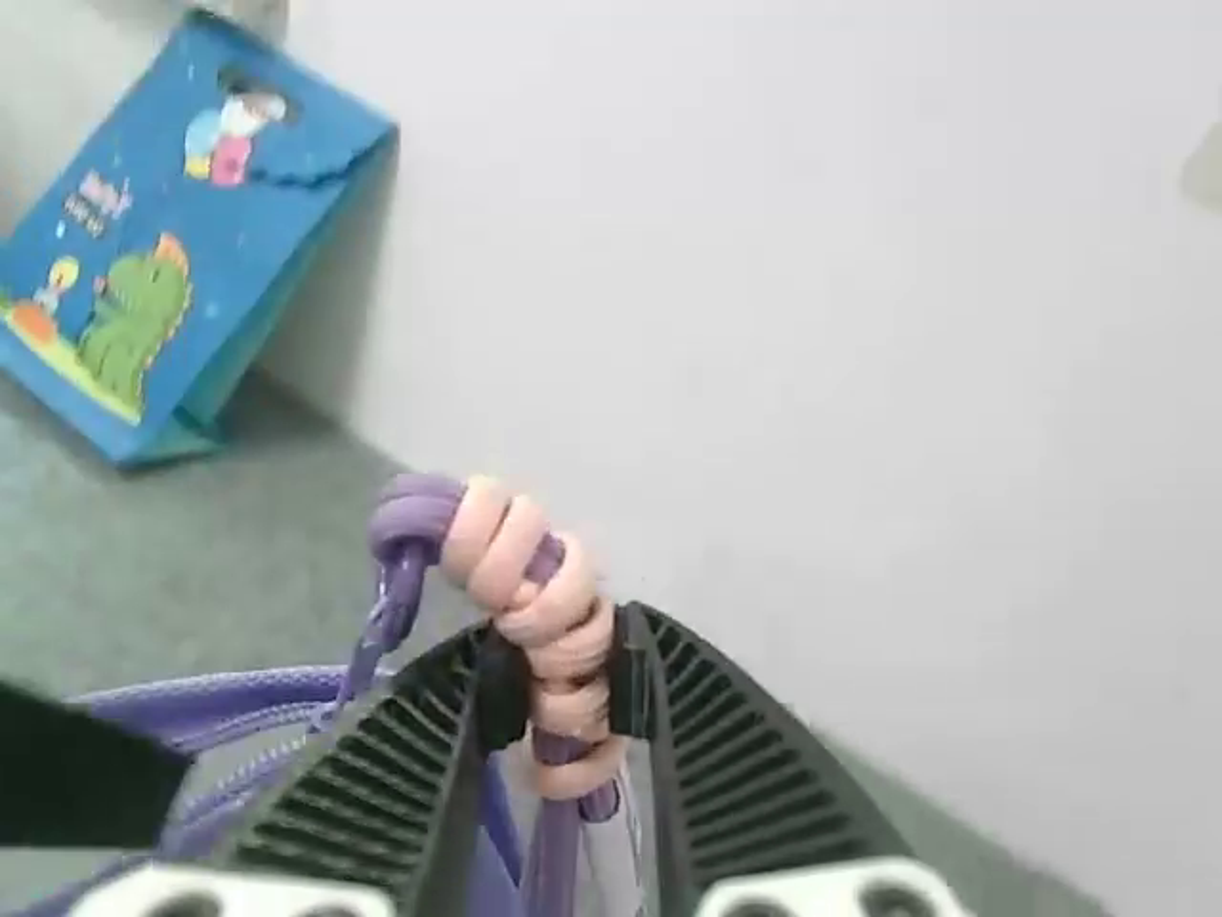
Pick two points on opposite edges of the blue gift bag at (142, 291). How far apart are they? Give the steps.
Actual size ≈ 27.0 cm
Edge pixels: (66, 420), (283, 56)
Apparent size = √((283 − 66)² + (420 − 56)²) = 424 px
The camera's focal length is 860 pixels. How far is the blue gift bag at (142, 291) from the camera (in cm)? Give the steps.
Depth = focal length × actual size ÷ apparent size = 860 × 27.0 ÷ 424 = 54.8 cm
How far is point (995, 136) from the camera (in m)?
0.39
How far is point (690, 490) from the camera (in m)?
0.52
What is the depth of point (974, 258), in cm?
41.0
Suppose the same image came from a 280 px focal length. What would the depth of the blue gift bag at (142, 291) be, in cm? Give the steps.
Depth = focal length × actual size ÷ apparent size = 280 × 27.0 ÷ 424 = 17.8 cm
